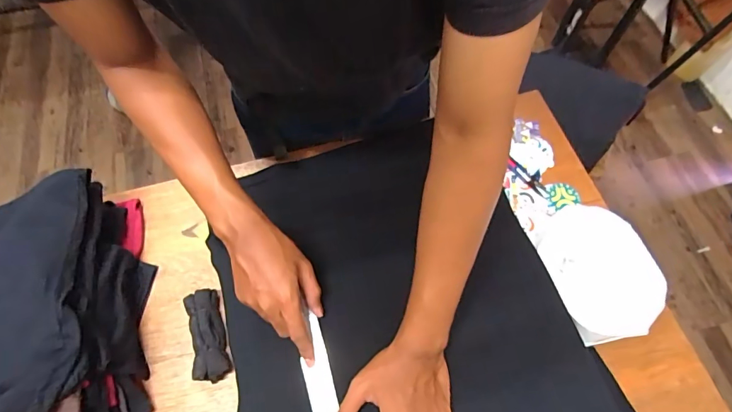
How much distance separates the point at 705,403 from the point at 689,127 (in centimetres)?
160.4

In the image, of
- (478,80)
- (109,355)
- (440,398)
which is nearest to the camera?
(478,80)

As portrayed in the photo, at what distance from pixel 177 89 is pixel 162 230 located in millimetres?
313

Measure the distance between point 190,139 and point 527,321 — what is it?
0.454 metres

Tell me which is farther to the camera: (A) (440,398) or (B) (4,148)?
(B) (4,148)

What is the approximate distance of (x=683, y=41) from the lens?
1705 mm

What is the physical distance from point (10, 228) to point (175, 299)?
24.2 centimetres

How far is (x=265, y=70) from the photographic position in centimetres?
42.7

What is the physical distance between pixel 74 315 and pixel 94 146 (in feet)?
4.934

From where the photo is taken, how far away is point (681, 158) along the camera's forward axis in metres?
1.626

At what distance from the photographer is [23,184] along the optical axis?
1.629 m

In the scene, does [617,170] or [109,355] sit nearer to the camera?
[109,355]

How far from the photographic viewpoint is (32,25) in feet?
6.486

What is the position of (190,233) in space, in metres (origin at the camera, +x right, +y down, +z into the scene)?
(-0.295, 0.046, 0.674)

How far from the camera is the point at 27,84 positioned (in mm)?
1860

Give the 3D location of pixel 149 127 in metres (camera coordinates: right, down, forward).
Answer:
(-0.242, -0.088, 0.448)

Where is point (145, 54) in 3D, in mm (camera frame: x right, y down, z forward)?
(-237, -163, 432)

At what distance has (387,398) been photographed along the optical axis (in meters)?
0.433

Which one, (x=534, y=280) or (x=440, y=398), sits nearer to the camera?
(x=440, y=398)

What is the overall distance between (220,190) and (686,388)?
682mm

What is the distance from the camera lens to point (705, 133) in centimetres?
170.0

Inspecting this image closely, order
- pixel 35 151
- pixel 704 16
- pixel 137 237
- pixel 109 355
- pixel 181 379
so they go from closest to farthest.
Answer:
pixel 109 355 < pixel 181 379 < pixel 137 237 < pixel 704 16 < pixel 35 151

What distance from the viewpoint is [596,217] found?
0.652 m
